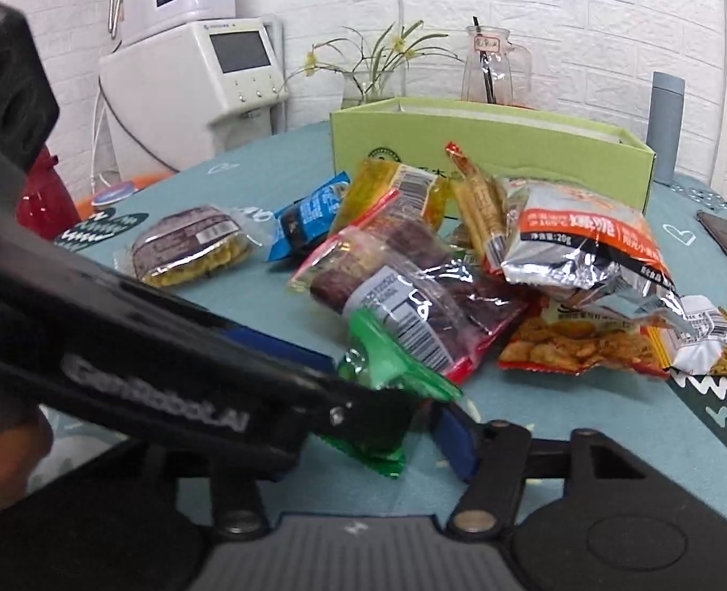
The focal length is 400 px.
<question>Kindly provide the distance between the spot at pixel (597, 161) and the spot at pixel (601, 18).
[A] 1055mm
[B] 552mm</question>
<answer>[B] 552mm</answer>
<question>The spot at pixel (601, 18) — depth?
[A] 249mm
[B] 722mm
[C] 355mm
[D] 506mm</question>
<answer>[D] 506mm</answer>
<question>depth from camera for the spot at pixel (505, 459)
[A] 76mm
[B] 48mm
[C] 122mm
[D] 194mm</question>
<answer>[A] 76mm</answer>
<question>Order the spot at pixel (535, 69) and the spot at pixel (157, 404) by distance to the camera: which is closest?
[A] the spot at pixel (535, 69)
[B] the spot at pixel (157, 404)</question>
<answer>[B] the spot at pixel (157, 404)</answer>
<question>Depth of the spot at pixel (680, 226) from the viewer?
[A] 345mm
[B] 586mm
[C] 203mm</question>
<answer>[A] 345mm</answer>
